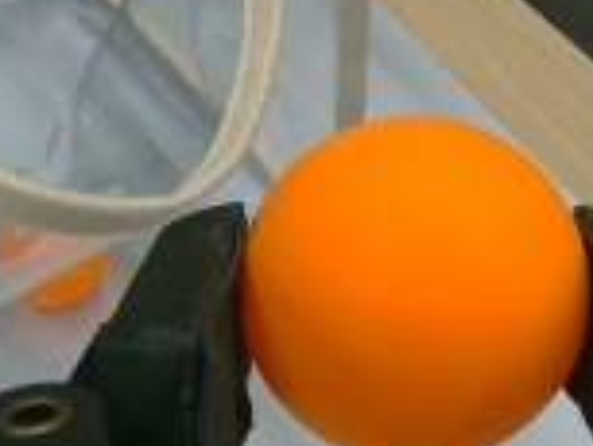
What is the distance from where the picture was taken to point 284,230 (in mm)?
88

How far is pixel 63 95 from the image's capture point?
0.382 m

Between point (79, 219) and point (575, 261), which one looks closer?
point (575, 261)

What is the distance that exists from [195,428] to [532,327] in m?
0.034

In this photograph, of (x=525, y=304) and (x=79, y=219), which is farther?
(x=79, y=219)

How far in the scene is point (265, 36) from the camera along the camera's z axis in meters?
0.168

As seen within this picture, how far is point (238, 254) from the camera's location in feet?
0.310

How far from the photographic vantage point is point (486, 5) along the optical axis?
1.568 feet

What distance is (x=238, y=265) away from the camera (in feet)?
0.304

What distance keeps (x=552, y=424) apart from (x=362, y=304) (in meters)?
0.252

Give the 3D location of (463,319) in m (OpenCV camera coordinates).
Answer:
(0.016, 0.009, 0.079)

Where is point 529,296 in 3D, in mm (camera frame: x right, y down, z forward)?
(23, 7, 82)

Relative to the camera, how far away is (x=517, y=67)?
1.472 ft

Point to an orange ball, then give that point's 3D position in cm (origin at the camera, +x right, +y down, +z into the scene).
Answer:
[412,288], at (1.1, 0.6, 7.9)

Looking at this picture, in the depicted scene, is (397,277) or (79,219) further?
(79,219)

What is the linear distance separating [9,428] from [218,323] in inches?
0.83

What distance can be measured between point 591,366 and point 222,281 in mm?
40

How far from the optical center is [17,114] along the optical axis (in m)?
0.373
